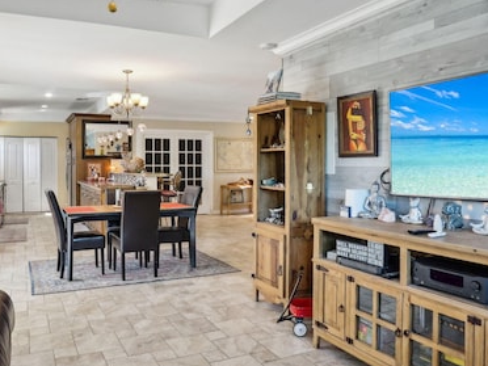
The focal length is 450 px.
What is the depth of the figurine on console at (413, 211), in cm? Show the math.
Endpoints: (412, 197), (412, 223)
True size ≈ 16.4 cm
Apparent size = 223 − 197 = 26 px
Distance = focal length × true size ÷ apparent size = 450 × 16.4 ÷ 26 = 283.8 cm
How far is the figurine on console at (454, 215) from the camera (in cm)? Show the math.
Endpoints: (452, 201), (452, 230)
True size ≈ 16.8 cm
Apparent size = 230 − 201 = 29 px
Distance = focal length × true size ÷ apparent size = 450 × 16.8 ÷ 29 = 260.7 cm
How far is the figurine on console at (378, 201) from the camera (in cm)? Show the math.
Endpoints: (375, 180), (391, 222)
True size ≈ 31.1 cm
Apparent size = √((391 − 375)² + (222 − 180)²) = 45 px
Distance = focal length × true size ÷ apparent size = 450 × 31.1 ÷ 45 = 311.0 cm
